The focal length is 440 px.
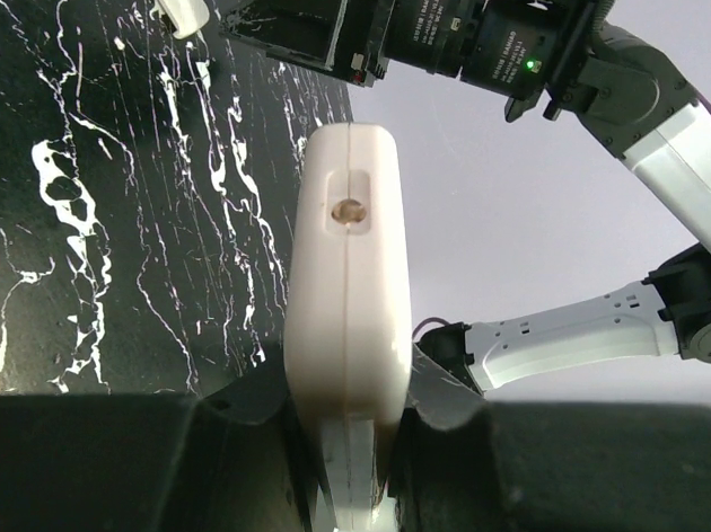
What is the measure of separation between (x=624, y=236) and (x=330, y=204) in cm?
78.6

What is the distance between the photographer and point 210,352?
28.2 centimetres

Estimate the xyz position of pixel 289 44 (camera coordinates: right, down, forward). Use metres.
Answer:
(-0.041, -0.137, 0.270)

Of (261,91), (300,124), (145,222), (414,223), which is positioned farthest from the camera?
(414,223)

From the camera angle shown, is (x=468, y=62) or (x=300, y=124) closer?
(x=468, y=62)

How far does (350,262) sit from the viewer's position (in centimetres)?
6.0

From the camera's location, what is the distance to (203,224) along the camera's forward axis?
29.2 centimetres

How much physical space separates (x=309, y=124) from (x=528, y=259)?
0.460m

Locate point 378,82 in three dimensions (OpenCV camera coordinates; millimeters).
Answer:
(39, -310, 743)

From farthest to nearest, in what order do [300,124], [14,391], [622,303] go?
[300,124] → [622,303] → [14,391]

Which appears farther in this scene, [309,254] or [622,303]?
[622,303]

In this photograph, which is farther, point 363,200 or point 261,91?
point 261,91

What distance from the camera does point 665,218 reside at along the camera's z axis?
2.274 ft

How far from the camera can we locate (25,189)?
178 millimetres

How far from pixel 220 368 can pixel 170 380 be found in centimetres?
4.9

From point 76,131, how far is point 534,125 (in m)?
0.674

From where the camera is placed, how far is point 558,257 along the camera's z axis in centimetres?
74.9

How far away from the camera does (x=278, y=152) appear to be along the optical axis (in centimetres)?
42.1

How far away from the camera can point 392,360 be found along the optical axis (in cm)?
5.6

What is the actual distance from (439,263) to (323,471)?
29.29 inches

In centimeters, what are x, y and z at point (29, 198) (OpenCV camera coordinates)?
(-13.4, -2.8, 18.0)

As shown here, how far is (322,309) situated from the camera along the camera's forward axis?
2.22 inches

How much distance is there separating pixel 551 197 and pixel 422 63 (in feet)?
1.676
